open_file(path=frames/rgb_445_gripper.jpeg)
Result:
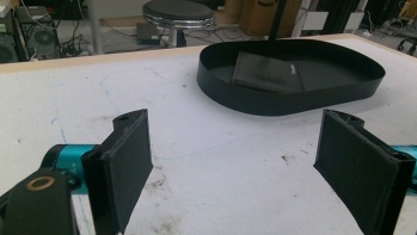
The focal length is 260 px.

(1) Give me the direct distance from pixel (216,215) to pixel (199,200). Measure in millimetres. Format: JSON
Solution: {"estimate_mm": 17}
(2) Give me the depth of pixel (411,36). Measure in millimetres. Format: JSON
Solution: {"estimate_mm": 3090}
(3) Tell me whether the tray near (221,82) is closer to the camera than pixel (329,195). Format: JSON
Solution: {"estimate": false}
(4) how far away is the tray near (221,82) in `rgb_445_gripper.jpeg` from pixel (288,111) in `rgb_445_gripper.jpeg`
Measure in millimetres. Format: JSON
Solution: {"estimate_mm": 85}
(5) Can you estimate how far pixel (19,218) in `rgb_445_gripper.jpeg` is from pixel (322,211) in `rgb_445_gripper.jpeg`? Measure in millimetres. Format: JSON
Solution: {"estimate_mm": 197}
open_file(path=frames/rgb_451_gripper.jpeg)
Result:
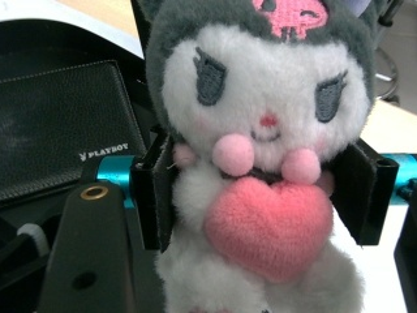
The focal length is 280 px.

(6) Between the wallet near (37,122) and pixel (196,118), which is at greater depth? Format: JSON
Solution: {"estimate": "wallet near (37,122)"}
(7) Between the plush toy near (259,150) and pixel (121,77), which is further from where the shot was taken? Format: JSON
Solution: {"estimate": "pixel (121,77)"}
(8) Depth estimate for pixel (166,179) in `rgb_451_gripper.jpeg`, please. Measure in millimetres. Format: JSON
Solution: {"estimate_mm": 87}
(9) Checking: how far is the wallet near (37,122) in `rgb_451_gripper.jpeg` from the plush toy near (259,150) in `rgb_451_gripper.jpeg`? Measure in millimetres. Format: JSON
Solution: {"estimate_mm": 183}
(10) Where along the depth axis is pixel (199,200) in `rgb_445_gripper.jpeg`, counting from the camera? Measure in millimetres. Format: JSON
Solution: {"estimate_mm": 191}
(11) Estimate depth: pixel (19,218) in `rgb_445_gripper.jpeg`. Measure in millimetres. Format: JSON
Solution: {"estimate_mm": 53}
